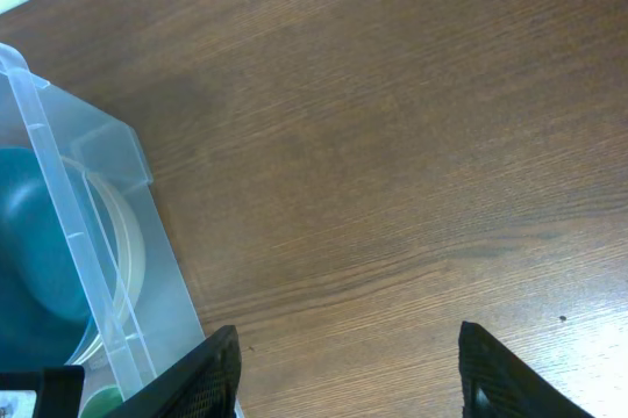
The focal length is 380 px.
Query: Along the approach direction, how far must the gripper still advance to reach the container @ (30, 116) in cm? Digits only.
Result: 18.7
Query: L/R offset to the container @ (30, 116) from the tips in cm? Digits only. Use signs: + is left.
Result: 21.5
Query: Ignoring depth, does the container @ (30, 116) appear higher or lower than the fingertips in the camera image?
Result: higher
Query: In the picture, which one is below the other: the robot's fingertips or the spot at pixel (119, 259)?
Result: the robot's fingertips
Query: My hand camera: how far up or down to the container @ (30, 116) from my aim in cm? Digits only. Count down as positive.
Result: -2.2
